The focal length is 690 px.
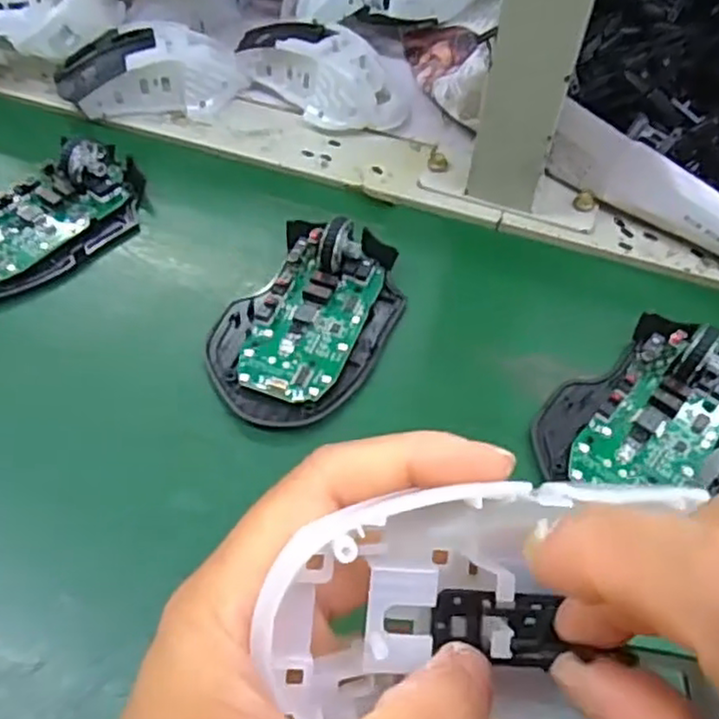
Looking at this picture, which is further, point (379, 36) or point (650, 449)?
point (379, 36)

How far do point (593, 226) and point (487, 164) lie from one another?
0.070 metres

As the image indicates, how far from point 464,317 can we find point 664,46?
7.97 inches

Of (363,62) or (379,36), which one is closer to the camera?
(363,62)

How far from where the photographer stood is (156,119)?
1.360 ft

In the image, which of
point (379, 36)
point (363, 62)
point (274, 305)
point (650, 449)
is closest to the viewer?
point (650, 449)

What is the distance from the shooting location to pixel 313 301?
32.2 cm

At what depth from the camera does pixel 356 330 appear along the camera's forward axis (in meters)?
0.317

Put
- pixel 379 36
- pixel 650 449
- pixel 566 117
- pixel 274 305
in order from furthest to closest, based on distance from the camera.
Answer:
pixel 379 36 > pixel 566 117 > pixel 274 305 > pixel 650 449

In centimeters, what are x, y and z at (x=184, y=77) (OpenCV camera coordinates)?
(-10.3, -16.6, 40.8)

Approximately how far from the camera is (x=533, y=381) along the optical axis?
0.315 m

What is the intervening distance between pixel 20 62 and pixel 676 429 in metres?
0.433

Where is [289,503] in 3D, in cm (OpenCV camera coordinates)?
(-1.5, 3.0, 14.4)

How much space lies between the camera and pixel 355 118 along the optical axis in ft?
1.322

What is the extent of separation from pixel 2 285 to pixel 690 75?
0.388m

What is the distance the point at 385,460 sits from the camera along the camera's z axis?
0.148 meters

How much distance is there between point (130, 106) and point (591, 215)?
0.274 m

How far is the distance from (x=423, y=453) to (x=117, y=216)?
266 millimetres

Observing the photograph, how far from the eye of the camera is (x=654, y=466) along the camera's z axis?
27.9 centimetres

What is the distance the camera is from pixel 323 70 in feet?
1.294

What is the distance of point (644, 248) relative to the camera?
1.199 feet

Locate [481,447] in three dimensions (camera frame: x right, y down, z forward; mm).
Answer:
(26, 19, 150)

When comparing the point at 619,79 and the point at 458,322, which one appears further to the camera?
the point at 619,79
